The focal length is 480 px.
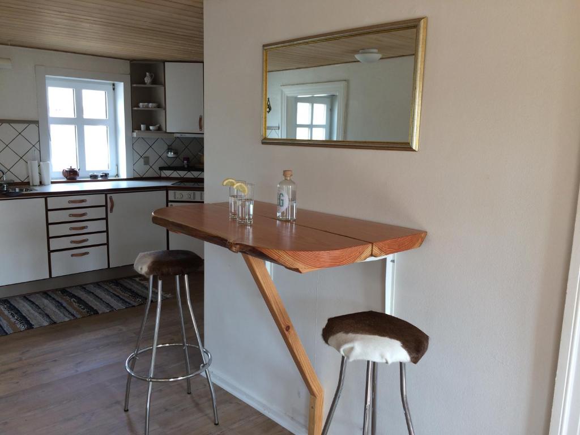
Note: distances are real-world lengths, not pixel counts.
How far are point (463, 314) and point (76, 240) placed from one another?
138 inches

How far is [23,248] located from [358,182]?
314cm

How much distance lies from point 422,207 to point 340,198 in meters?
0.39

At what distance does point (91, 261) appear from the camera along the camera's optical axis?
4.25 m

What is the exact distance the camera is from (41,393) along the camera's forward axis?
100 inches

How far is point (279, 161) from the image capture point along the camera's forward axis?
222cm

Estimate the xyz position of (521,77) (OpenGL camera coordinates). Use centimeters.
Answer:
(68, 41, -141)

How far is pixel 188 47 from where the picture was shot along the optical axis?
407 centimetres

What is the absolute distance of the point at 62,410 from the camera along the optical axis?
239 centimetres

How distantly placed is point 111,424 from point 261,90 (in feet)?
5.71

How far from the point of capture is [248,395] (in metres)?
2.50

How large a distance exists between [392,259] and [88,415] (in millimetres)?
1705

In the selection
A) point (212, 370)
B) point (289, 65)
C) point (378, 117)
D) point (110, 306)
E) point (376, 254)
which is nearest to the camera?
point (376, 254)

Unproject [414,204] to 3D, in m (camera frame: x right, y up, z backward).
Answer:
(0.44, 0.05, -1.71)

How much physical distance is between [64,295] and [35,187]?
996mm

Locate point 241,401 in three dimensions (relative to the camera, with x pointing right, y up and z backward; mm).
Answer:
(-257, -967, -2516)

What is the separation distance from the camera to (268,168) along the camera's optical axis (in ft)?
7.48

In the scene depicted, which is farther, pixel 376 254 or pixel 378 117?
pixel 378 117

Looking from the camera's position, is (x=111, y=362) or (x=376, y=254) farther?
(x=111, y=362)

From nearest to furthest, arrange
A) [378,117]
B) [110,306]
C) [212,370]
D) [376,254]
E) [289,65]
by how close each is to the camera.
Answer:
1. [376,254]
2. [378,117]
3. [289,65]
4. [212,370]
5. [110,306]

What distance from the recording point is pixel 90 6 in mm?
2811

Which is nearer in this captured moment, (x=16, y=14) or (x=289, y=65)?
(x=289, y=65)

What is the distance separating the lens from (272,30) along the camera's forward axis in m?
2.18
